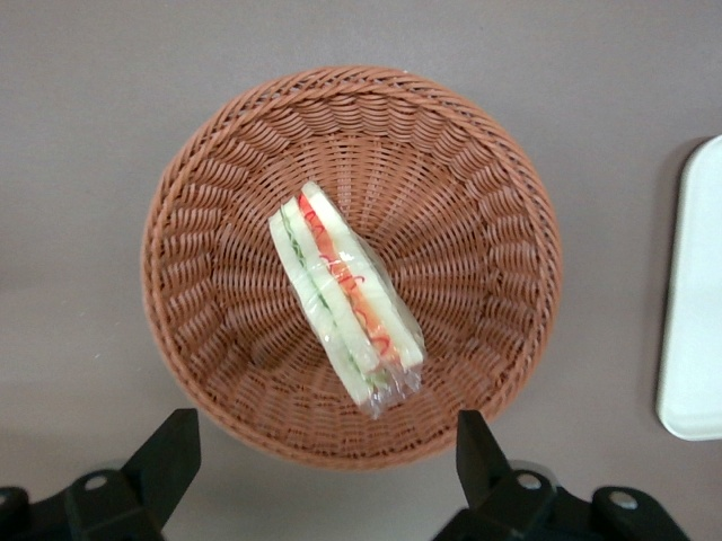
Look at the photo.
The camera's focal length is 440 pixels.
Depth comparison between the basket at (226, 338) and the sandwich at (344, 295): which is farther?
basket

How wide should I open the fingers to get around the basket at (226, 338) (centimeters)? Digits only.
28.8

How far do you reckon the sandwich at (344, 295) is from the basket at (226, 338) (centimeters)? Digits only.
14.2

